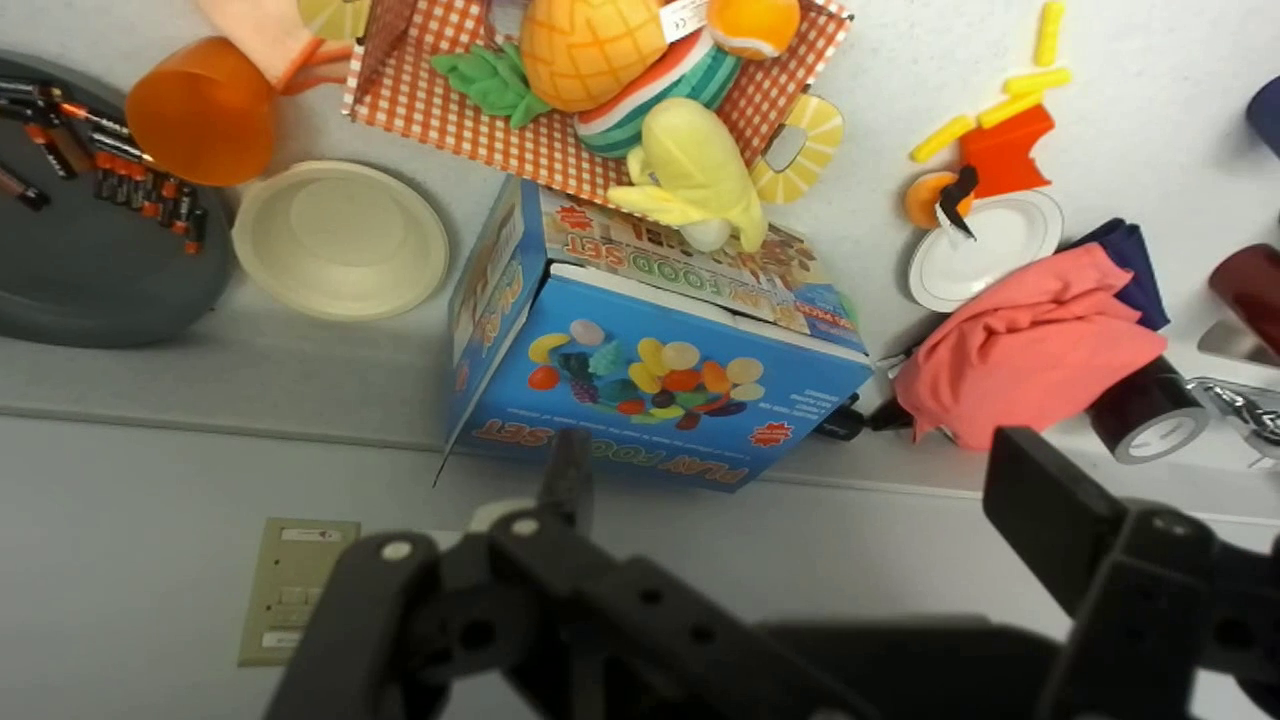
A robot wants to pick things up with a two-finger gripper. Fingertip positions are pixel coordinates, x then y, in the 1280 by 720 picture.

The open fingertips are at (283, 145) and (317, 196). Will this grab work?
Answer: No

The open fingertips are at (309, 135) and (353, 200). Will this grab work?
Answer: No

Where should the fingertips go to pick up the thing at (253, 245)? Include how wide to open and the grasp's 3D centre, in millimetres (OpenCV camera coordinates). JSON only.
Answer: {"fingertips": [[222, 208], [286, 222]], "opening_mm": 43, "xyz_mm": [-289, -108, 547]}

